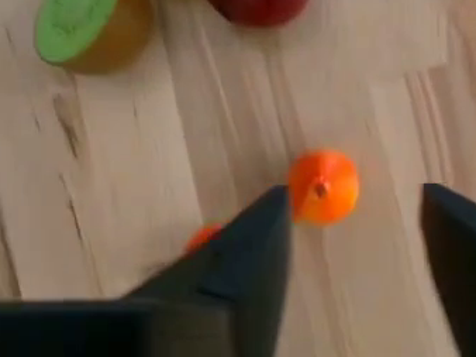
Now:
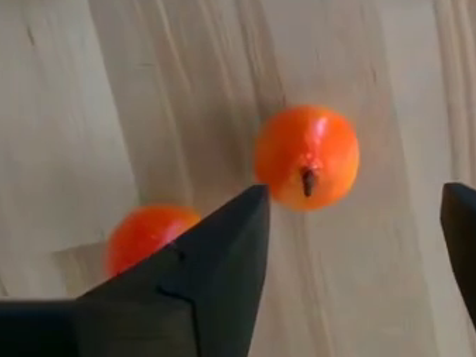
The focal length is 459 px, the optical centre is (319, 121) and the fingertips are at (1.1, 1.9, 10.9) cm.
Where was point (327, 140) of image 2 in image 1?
[335, 170]
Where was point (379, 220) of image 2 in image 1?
[378, 235]
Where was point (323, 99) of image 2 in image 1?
[332, 146]
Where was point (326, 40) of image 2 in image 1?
[333, 106]
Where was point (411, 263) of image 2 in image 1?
[405, 269]
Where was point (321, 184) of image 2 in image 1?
[331, 201]
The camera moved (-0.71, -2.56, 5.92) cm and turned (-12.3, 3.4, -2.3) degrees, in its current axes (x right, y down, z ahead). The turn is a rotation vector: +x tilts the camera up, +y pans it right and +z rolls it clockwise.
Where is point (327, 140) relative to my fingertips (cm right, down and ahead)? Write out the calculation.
In image 1: (335, 170)
Lens distortion: small
Without the rotation = (335, 170) rotated by (12.3, -3.4, 2.3) degrees = (308, 71)
Disparity in y = 71 - 140 = -69 px
Pixels from centre = 71 - 121 = -50 px
Depth = (focal length * move down - pixels from centre * move ahead) / disparity = (459 * (-2.56) - (-50) * 5.92) / (-69) = (-1175.04 - (-296)) / (-69) = -879.04 / (-69) = 12.7 cm
Right of the camera = (x - centre x) * depth / focal length = (327 - 319) * 12.7 / 459 = 0.2 cm
Down from the camera = (y - centre y) * depth / focal length = (140 - 121) * 12.7 / 459 = 0.5 cm
From the fingertips = (right, down, depth) - fingertips = (0.2, 0.5, 12.7) - (1.1, 1.9, 10.9) = (-0.9, -1.4, 1.8) cm
Between the fingers? no
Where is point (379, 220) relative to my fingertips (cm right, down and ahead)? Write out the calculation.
In image 1: (378, 235)
Lens distortion: small
Without the rotation = (378, 235) rotated by (12.3, -3.4, 2.3) degrees = (347, 136)
Disparity in y = 136 - 220 = -84 px
Pixels from centre = 136 - 121 = 15 px
Depth = (focal length * move down - pixels from centre * move ahead) / disparity = (459 * (-2.56) - 15 * 5.92) / (-84) = (-1175.04 - 88.8) / (-84) = -1263.84 / (-84) = 15.0 cm
Right of the camera = (x - centre x) * depth / focal length = (379 - 319) * 15.0 / 459 = 2.0 cm
Down from the camera = (y - centre y) * depth / focal length = (220 - 121) * 15.0 / 459 = 3.2 cm
From the fingertips = (right, down, depth) - fingertips = (2.0, 3.2, 15.0) - (1.1, 1.9, 10.9) = (0.9, 1.3, 4.1) cm
Between the fingers? no
